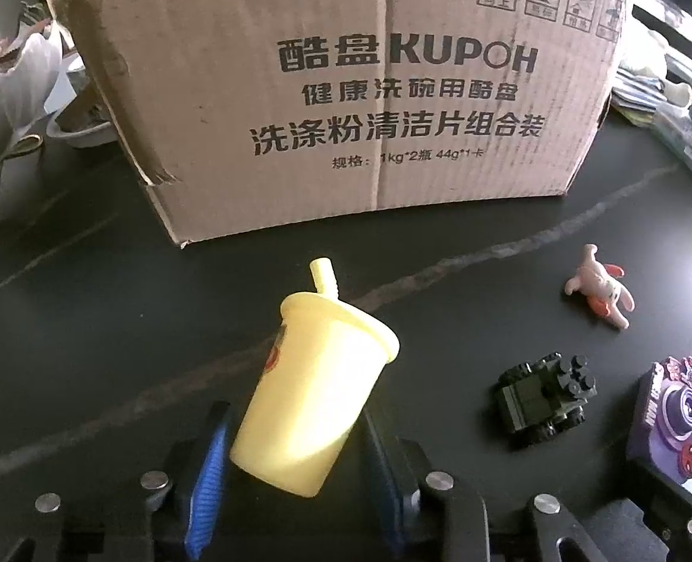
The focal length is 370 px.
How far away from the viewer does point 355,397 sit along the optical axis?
0.330 feet

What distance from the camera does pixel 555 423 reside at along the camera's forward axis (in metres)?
0.11

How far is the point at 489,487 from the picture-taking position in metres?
0.11

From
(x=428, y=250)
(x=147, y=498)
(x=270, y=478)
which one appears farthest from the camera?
(x=428, y=250)

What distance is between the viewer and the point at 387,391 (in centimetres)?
13.2

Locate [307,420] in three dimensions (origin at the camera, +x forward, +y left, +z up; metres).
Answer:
(0.094, 0.010, -0.038)

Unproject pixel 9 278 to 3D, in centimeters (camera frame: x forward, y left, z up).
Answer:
(17.1, 22.5, 0.9)

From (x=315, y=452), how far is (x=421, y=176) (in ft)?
0.43

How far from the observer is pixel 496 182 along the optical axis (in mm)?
180

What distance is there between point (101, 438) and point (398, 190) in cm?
17.5

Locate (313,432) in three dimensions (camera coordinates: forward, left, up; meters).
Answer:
(0.093, 0.008, -0.041)

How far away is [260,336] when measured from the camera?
146mm

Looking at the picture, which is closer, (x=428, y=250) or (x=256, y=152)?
(x=256, y=152)

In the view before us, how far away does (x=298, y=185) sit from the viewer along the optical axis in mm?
159

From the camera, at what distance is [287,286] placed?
16.0 cm

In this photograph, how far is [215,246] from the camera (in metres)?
0.18

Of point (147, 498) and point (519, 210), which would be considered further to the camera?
point (519, 210)

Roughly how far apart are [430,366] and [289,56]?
0.12m

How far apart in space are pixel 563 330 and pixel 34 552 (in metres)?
0.20

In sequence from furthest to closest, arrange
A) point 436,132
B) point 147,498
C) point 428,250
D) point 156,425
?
point 428,250 → point 436,132 → point 156,425 → point 147,498

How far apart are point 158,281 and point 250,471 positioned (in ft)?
0.37

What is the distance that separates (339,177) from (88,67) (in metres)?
0.11

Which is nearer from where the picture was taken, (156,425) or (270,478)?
(270,478)
